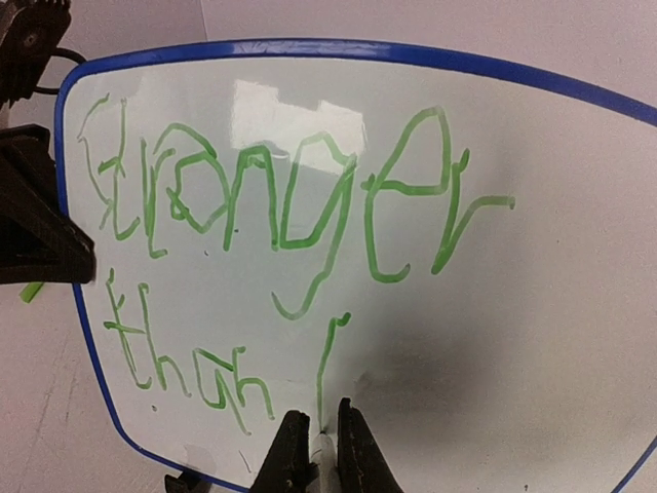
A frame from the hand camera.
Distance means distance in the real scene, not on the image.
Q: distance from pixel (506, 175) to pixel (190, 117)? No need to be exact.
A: 10 centimeters
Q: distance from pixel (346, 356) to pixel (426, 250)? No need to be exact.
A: 5 centimeters
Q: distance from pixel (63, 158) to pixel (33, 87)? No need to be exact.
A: 5 centimeters
